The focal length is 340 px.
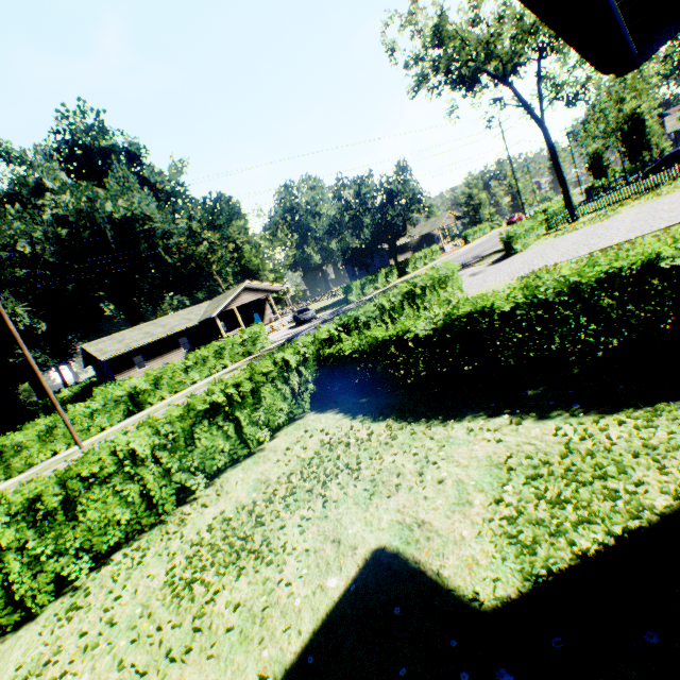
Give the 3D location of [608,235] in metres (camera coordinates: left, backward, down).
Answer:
(-12.25, -15.52, -4.78)

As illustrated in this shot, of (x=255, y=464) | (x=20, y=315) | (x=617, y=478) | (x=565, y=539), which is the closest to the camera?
(x=565, y=539)

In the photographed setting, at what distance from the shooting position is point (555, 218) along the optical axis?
29.2m

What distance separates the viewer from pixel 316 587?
4.26 meters

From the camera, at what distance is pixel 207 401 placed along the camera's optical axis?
831 cm

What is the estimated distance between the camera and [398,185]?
40.2 m

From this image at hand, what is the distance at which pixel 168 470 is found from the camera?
7703 mm

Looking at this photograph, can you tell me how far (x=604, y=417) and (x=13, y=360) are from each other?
5228cm

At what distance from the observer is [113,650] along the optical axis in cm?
461

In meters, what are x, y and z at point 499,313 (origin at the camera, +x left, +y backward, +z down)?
(-3.22, -6.85, -0.52)

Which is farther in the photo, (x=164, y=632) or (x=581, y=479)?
(x=164, y=632)

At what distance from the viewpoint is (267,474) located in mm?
7680

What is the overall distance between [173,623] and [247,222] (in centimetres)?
6797

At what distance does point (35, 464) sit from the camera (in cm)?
1883

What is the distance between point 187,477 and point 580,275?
28.9ft

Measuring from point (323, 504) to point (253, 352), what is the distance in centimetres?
2350

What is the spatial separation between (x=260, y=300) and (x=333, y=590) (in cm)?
4474

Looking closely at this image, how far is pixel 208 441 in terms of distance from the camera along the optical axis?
8.14 meters

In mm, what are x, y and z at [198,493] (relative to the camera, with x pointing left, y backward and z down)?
(3196, -7660, 3459)

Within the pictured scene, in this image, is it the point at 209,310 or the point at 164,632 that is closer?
the point at 164,632

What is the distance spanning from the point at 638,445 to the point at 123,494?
870 centimetres

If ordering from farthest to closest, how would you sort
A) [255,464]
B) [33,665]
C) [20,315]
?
[20,315], [255,464], [33,665]

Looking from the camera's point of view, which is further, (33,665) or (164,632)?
(33,665)
